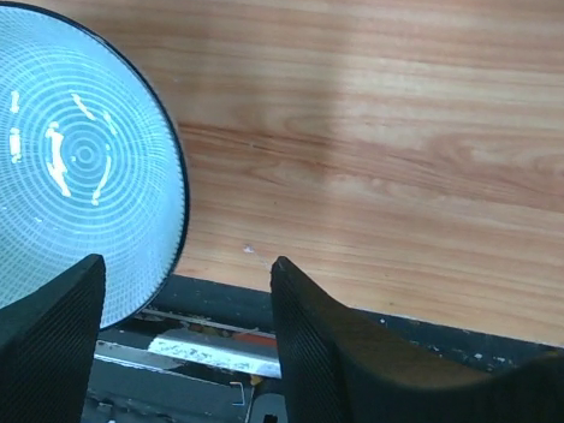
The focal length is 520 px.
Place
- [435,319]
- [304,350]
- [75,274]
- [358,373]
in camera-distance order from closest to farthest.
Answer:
[358,373], [304,350], [75,274], [435,319]

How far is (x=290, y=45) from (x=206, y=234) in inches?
3.35

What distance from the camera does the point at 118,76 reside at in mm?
158

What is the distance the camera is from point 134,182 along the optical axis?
7.38 inches

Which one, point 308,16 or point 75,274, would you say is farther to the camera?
point 308,16

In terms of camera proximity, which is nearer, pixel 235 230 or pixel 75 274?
pixel 75 274

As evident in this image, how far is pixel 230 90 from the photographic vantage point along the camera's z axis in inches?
7.84

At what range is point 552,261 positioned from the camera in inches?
8.67

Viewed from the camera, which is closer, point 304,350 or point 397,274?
point 304,350

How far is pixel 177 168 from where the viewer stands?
0.491ft

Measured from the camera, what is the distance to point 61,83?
169 millimetres

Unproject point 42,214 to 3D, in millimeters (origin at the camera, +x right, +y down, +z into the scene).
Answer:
(-94, 1, 192)

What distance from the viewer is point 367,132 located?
0.668 feet

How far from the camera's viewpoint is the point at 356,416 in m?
0.060

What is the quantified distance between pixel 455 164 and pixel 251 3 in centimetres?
9.8

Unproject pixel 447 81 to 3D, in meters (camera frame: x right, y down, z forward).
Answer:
(0.059, -0.048, 0.197)

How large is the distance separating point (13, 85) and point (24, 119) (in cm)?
1.4

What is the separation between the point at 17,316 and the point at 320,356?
0.055 metres

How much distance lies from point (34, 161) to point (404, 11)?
14.8 centimetres

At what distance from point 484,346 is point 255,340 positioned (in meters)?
0.101

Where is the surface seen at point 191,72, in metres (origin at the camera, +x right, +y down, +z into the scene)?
(-0.035, -0.054, 0.197)

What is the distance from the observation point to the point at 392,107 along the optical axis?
200 mm

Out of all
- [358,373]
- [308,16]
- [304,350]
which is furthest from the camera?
[308,16]
